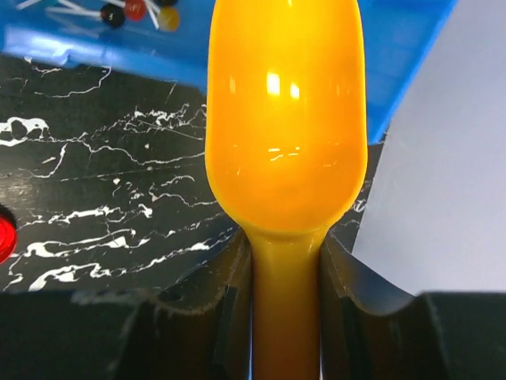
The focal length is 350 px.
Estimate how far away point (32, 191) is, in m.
0.33
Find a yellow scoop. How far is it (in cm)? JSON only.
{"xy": [285, 111], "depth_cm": 10.7}
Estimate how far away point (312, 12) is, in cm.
10.7
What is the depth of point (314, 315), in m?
0.12
